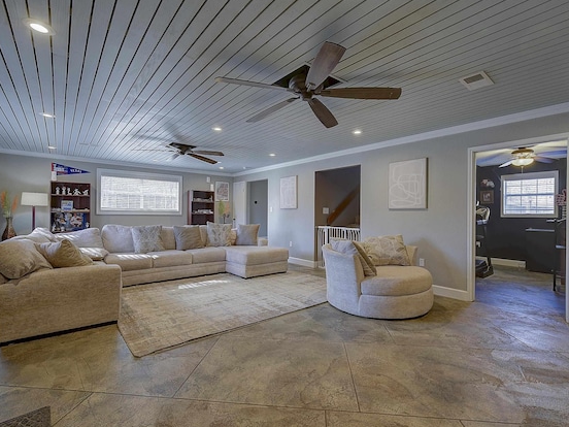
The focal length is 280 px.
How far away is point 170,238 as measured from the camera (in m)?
5.60

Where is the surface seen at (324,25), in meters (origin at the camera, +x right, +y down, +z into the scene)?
(0.26, -1.24, 1.87)

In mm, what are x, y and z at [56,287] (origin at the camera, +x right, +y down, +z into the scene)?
(-2127, 688, 2678)

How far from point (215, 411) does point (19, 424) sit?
0.95 metres

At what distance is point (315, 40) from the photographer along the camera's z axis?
2040 millimetres

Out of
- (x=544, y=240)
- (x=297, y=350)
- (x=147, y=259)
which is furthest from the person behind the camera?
(x=544, y=240)

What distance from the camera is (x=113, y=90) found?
293 centimetres

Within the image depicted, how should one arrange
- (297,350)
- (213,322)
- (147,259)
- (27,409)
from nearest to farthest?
(27,409) < (297,350) < (213,322) < (147,259)

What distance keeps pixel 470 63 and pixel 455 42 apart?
0.42m

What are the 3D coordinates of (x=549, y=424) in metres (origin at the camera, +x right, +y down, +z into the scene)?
(1.52, 1.21, 1.60)

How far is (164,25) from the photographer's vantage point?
1.90m

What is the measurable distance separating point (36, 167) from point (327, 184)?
6.28 meters

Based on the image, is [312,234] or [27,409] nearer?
[27,409]

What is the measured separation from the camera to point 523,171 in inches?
254

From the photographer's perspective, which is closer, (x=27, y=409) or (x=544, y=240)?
(x=27, y=409)

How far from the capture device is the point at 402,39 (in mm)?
2019

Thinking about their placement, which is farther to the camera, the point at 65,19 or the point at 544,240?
the point at 544,240

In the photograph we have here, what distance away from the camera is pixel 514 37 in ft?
6.50

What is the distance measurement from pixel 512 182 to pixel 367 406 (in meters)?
7.14

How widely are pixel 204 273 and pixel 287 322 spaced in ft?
8.72

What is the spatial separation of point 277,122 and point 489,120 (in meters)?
2.79

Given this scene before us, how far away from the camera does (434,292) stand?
4264mm

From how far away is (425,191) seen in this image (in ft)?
14.2
